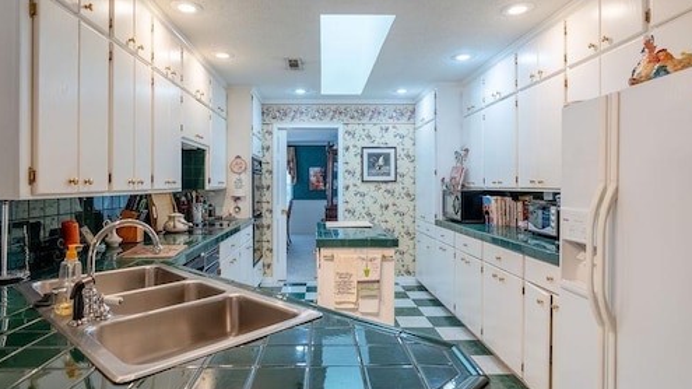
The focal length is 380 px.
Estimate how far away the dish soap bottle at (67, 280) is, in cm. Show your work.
Edge pixels: (77, 244), (59, 316)
True size ~ 25.9 cm
Apparent size = sqrt((77 - 59)**2 + (316 - 244)**2) = 74 px
Distance = focal length * true size / apparent size = 380 * 25.9 / 74 = 133.0 cm
